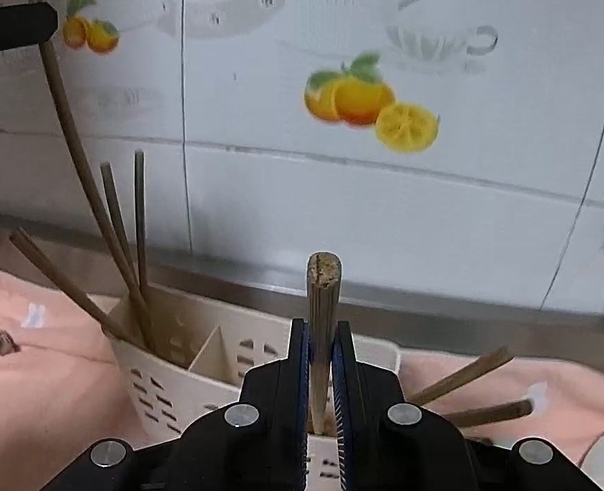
Taking depth into account, the surface at (133, 281) and the white utensil holder at (205, 379) are 9.4 centimetres apart.
The z-distance from the camera to the white utensil holder at (205, 379) is 23.9 centimetres.
Ranking the surface at (441, 161) and the surface at (237, 434) by depth, the farther comes out as the surface at (441, 161).
